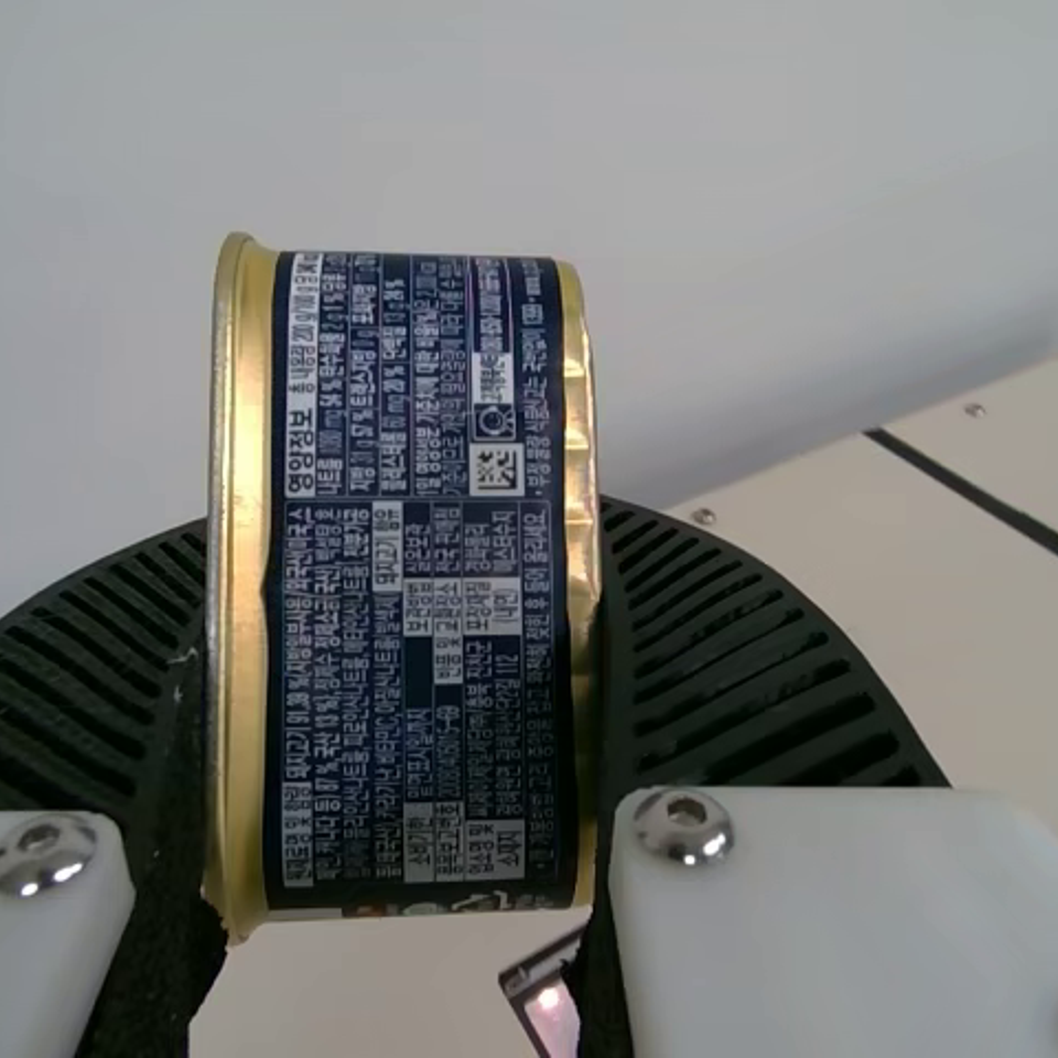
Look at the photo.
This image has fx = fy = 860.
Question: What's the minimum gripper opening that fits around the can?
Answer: About 4.6 cm

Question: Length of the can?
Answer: About 8.0 cm

